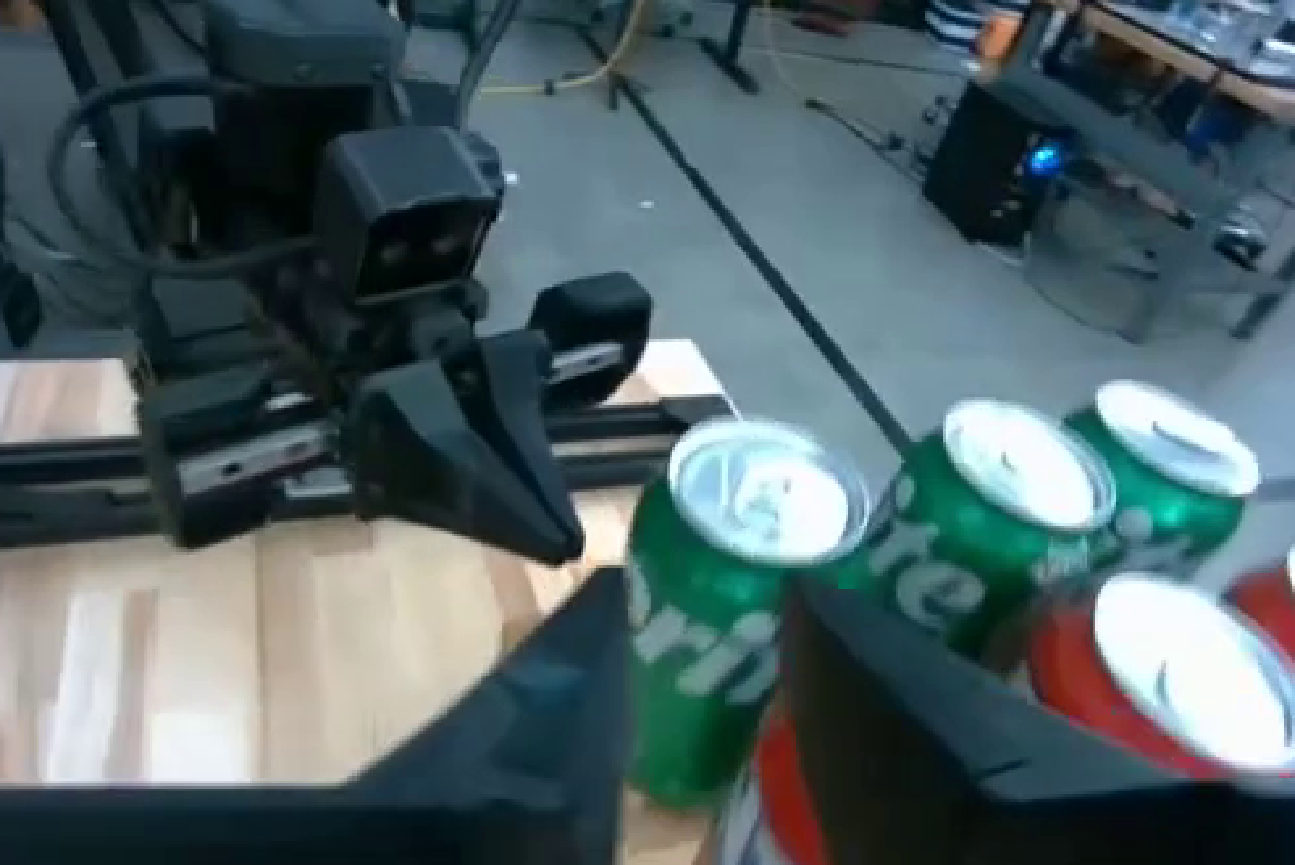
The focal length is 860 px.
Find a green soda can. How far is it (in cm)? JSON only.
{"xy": [1002, 490], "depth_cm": 24.6}
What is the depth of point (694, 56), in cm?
436.3
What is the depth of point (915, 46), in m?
5.097
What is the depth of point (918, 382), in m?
2.428
